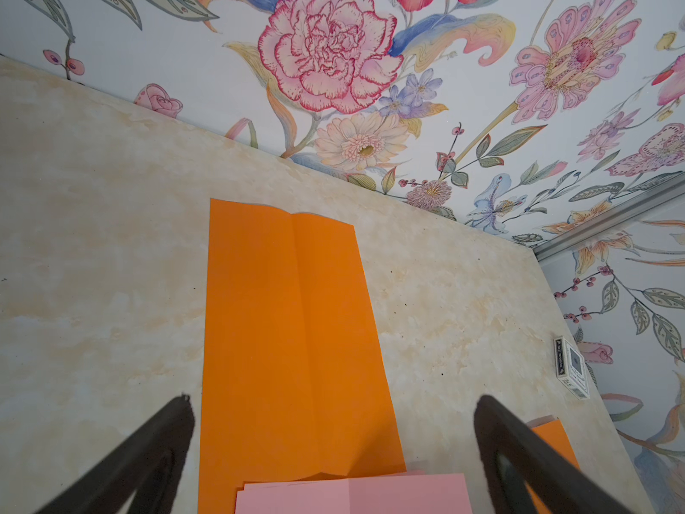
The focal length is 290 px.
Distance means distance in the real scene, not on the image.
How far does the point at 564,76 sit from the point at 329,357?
454 millimetres

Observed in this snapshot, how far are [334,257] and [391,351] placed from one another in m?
0.138

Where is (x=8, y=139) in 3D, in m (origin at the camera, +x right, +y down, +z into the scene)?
(-0.304, -0.100, 0.250)

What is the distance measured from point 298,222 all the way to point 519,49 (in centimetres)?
33.2

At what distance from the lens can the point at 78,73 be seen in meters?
0.303

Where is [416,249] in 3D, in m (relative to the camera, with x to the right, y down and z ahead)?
(0.127, -0.012, 0.504)

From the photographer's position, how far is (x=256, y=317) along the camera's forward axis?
11.87 inches

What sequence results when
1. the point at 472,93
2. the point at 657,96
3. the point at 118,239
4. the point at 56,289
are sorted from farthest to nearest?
the point at 657,96
the point at 472,93
the point at 118,239
the point at 56,289

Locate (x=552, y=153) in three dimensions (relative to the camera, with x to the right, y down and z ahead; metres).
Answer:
(0.362, -0.168, 0.504)

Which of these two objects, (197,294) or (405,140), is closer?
(197,294)

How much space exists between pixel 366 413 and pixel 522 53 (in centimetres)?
43.6

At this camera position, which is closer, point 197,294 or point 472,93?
point 197,294

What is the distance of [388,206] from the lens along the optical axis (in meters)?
0.521

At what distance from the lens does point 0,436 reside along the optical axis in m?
0.180

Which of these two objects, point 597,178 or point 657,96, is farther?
point 597,178

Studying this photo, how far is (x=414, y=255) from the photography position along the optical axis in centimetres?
49.5

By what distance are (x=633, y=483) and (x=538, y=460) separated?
0.751 metres

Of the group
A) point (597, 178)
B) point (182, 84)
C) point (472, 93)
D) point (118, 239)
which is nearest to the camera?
point (118, 239)

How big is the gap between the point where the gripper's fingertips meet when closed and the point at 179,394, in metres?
0.205

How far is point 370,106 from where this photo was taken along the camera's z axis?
38.0cm

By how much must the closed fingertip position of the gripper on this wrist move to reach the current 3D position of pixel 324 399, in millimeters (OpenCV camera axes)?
(-16, 91, 206)

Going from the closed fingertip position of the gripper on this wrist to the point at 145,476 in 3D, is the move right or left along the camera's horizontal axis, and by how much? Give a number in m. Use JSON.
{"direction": "left", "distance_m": 0.047}

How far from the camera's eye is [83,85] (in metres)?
0.309

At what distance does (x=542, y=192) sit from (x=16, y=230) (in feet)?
2.555

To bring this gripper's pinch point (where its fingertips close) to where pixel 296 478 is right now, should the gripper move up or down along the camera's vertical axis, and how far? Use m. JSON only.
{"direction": "down", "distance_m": 0.136}

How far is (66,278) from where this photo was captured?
0.231 m

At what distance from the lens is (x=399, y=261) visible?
0.466 m
